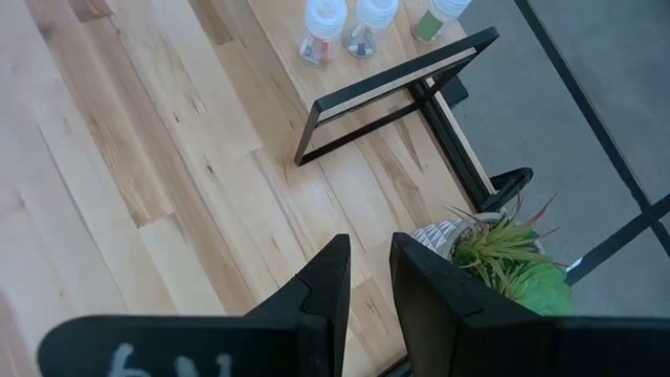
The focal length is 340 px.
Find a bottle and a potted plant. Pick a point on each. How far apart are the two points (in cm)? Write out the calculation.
Bottle: pixel (331, 26), depth ~ 26.8 cm
Potted plant: pixel (487, 242), depth ~ 31.6 cm
Gap across the image ~ 22.8 cm
Depth gap = 31.6 - 26.8 = 4.8 cm
Distance = sqrt(gap across the image**2 + depth gap**2) = sqrt(22.8**2 + 4.8**2) = 23.3 cm
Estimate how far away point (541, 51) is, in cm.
156.9
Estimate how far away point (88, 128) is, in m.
0.40
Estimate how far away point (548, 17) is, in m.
1.61
